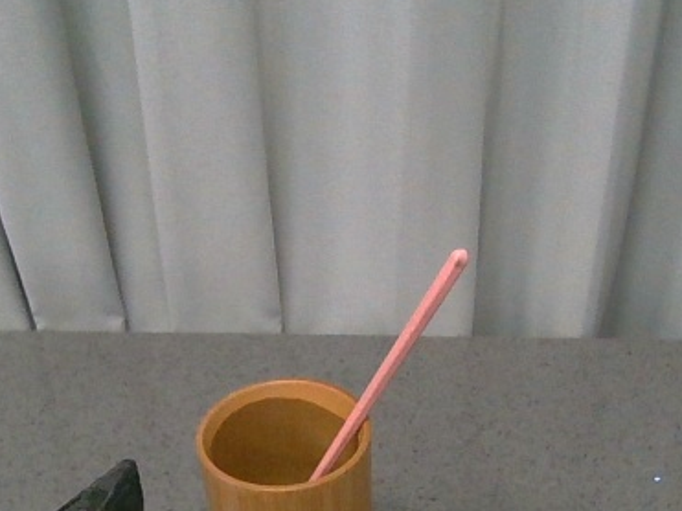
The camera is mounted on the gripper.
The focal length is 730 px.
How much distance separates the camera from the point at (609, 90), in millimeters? Estimated at 551 millimeters.
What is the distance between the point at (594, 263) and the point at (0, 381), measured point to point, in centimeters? The distance is about 49.8 centimeters.
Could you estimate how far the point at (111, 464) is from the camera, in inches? Somewhere near 19.8 inches.
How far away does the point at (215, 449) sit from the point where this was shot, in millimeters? Approximately 342 millimeters.
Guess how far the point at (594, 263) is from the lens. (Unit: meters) 0.614 meters.
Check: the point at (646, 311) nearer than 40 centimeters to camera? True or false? false
